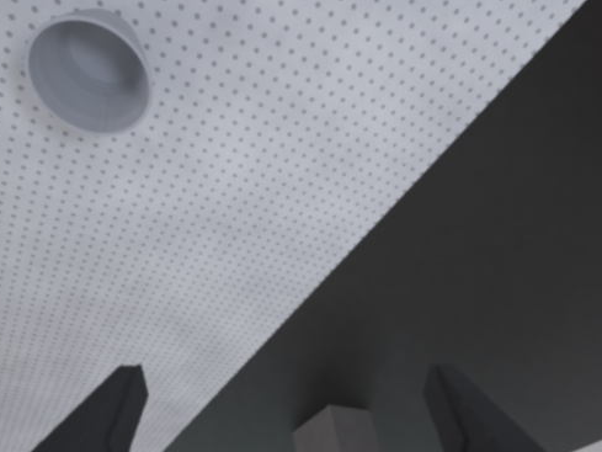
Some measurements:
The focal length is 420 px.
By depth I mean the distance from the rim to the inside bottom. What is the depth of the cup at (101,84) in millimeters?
43
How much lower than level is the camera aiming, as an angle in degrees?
47
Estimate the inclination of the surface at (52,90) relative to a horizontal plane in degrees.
79
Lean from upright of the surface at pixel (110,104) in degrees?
13
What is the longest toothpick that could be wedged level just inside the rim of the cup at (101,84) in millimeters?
56
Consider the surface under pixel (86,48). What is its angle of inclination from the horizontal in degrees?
0
